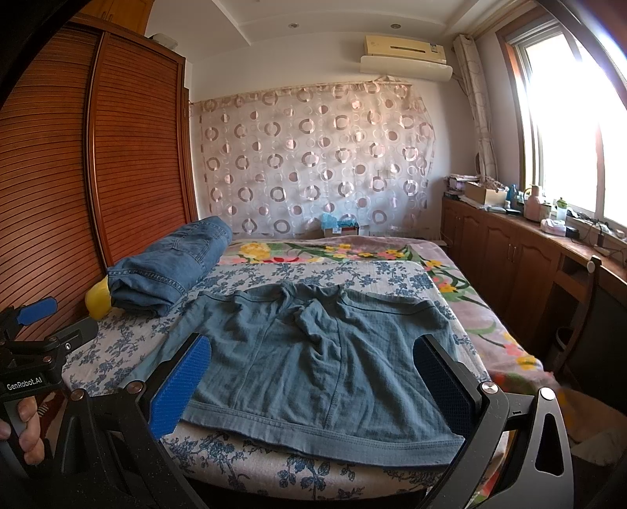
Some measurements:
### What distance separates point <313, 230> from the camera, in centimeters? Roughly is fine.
Approximately 224 centimeters.

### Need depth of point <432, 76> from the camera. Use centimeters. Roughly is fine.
Estimated at 147 centimeters.

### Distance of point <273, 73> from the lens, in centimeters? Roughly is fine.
Depth: 170 centimeters.

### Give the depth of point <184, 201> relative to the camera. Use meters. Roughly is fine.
It's roughly 1.30 meters from the lens.

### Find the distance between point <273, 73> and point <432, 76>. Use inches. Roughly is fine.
Best guess: 58 inches.

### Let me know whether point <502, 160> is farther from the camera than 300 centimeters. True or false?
False.

